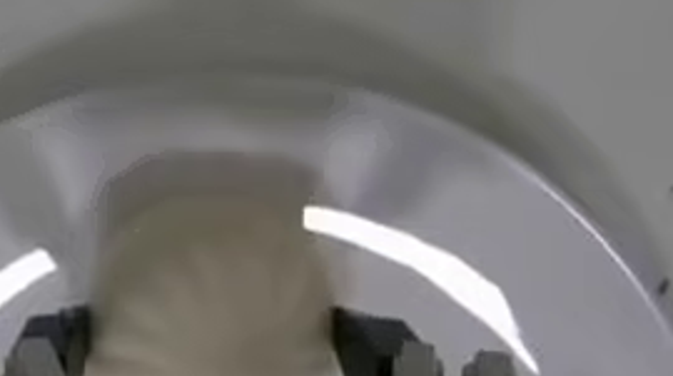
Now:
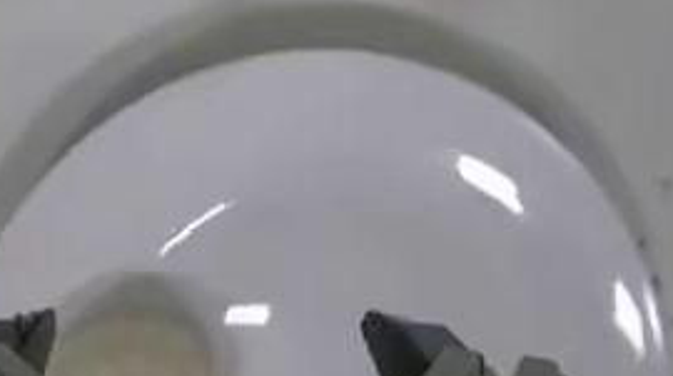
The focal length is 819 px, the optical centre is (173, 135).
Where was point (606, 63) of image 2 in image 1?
[594, 48]
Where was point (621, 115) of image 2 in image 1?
[621, 118]
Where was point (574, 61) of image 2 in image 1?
[548, 49]
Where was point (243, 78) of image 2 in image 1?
[60, 136]
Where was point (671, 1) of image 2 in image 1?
out of view
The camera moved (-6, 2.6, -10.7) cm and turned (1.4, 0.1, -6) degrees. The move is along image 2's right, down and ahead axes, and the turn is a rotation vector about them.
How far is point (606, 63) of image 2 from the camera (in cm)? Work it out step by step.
In image 1: (594, 48)
Lens distortion: small
With the camera's turn undone = (594, 48) rotated by (-1.4, -0.1, 6) degrees = (597, 112)
Parallax in y = 112 − 63 = 49 px
Pixels from centre = 112 − 135 = -23 px
Depth = (focal length × move down − pixels from centre × move ahead) ÷ parallax = (819 × 2.6 − (-23) × (-10.7)) ÷ 49 = (2129.4 − 246.1) ÷ 49 = 1883.3 ÷ 49 = 38.4 cm
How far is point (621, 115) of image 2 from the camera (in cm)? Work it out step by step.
In image 1: (621, 118)
Lens distortion: small
With the camera's turn undone = (621, 118) rotated by (-1.4, -0.1, 6) degrees = (618, 185)
Parallax in y = 185 − 115 = 70 px
Pixels from centre = 185 − 135 = 50 px
Depth = (focal length × move down − pixels from centre × move ahead) ÷ parallax = (819 × 2.6 − 50 × (-10.7)) ÷ 70 = (2129.4 − (-535)) ÷ 70 = 2664.4 ÷ 70 = 38.1 cm
